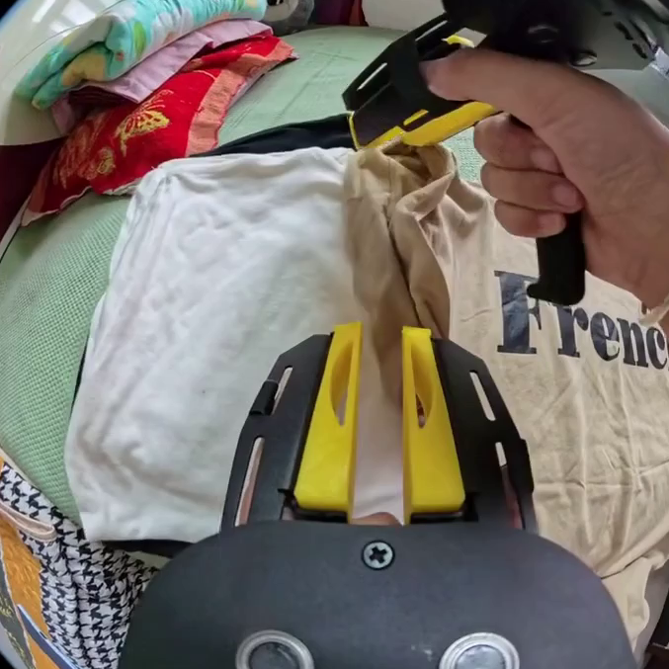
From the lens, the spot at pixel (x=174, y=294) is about 21.3 centimetres away.
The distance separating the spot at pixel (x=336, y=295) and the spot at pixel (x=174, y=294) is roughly 13.6 centimetres.
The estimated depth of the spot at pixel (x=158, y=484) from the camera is 17.9 centimetres.
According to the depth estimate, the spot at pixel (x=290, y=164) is 24.4 centimetres from the camera.
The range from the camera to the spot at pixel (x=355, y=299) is 21.6 centimetres.
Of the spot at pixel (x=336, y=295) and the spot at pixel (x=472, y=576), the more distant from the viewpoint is the spot at pixel (x=336, y=295).
